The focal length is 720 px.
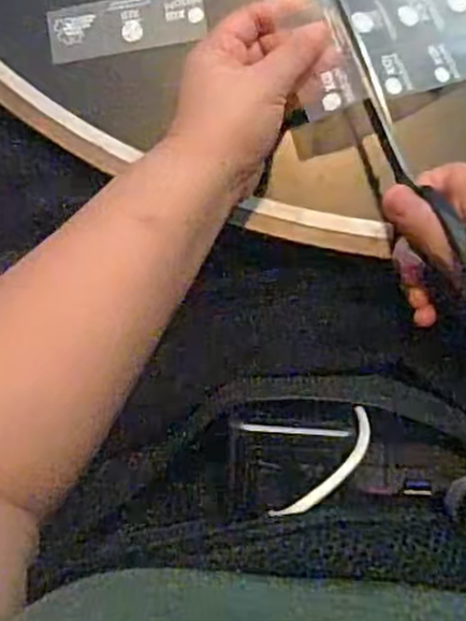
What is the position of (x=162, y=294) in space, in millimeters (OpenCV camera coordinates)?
(-37, -9, 368)

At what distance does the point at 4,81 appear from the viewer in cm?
45.1

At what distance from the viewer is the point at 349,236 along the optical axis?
444 mm

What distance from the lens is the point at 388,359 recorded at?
15.36 inches

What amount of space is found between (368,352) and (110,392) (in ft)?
0.464

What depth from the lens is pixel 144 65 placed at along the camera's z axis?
1.484 ft

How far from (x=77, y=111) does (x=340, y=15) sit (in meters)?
0.173

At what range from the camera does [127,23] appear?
456 millimetres

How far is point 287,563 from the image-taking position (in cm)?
33.5

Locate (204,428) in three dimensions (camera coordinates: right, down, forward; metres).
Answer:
(-0.015, 0.057, 0.356)

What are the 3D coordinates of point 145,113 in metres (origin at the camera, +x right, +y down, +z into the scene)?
(-0.057, -0.127, 0.448)

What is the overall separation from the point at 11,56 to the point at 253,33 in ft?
0.537

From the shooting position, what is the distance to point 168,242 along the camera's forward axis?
363 millimetres

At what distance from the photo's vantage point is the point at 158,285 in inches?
14.27

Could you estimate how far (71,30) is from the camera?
1.490 ft
